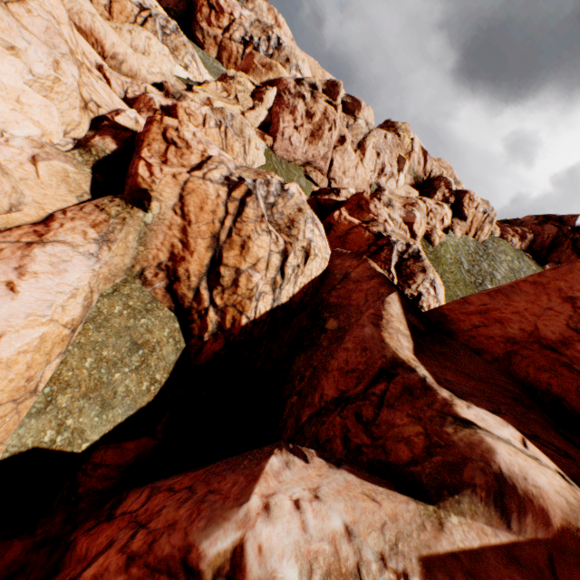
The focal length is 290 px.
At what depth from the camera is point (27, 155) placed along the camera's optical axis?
1119cm

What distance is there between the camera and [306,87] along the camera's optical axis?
27.4 metres

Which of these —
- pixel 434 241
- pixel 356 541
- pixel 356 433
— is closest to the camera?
pixel 356 541

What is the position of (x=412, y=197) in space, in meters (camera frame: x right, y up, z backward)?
(16.08, 12.16, -37.97)

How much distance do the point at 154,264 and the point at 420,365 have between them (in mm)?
11806

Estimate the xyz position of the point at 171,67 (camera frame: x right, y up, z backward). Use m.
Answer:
(-9.70, 18.24, -23.78)

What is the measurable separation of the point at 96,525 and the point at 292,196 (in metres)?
15.1

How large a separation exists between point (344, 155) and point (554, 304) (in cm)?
2118

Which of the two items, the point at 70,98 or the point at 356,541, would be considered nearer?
the point at 356,541

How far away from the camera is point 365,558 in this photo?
5309mm

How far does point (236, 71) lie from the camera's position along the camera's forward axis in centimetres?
2792

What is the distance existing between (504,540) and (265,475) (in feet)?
17.8

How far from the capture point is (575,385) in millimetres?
13219

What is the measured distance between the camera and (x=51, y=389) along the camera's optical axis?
355 inches

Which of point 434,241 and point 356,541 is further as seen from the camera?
point 434,241

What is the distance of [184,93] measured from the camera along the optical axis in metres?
21.2

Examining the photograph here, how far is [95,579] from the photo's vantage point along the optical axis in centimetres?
491

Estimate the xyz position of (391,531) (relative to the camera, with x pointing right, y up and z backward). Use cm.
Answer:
(202, -483, -580)

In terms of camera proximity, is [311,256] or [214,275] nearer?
[214,275]

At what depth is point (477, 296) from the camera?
1789 cm

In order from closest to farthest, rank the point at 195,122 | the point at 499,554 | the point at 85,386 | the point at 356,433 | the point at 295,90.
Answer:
the point at 499,554 < the point at 356,433 < the point at 85,386 < the point at 195,122 < the point at 295,90

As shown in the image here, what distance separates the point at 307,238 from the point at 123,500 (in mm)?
13034

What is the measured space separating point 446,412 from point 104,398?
438 inches
